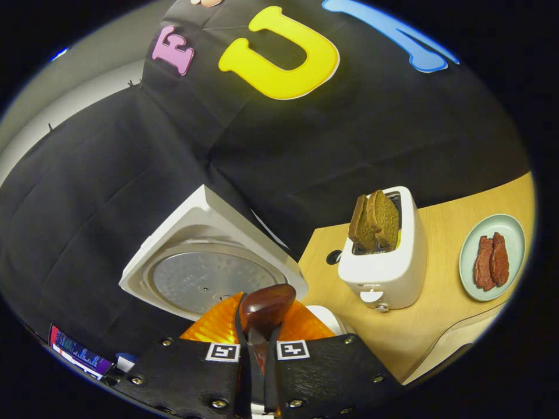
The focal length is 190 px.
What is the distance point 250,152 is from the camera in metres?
0.576

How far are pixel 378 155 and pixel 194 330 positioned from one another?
45.7cm

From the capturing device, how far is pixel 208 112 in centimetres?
52.2

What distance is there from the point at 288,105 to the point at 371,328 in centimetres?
58.7

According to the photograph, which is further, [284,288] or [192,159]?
[192,159]

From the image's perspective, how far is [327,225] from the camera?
60.3 centimetres

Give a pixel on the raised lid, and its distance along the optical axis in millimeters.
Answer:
[207,274], 186 millimeters

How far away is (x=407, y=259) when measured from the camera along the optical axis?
0.644 ft

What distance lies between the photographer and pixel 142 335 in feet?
1.816

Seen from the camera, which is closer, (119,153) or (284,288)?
(284,288)

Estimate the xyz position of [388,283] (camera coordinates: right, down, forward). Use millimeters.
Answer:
(149, 107, 200)

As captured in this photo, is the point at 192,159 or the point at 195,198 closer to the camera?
the point at 195,198

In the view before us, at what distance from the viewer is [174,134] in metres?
0.634

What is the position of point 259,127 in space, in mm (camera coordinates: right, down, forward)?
(-49, -264, 485)

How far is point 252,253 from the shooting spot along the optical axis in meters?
0.179

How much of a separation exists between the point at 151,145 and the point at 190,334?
92.8 cm

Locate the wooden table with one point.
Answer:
(440, 325)

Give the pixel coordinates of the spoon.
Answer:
[266, 303]

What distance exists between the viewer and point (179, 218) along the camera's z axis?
14.3 cm

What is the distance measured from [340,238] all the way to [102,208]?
0.996 meters

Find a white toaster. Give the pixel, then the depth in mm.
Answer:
(387,262), 216 mm
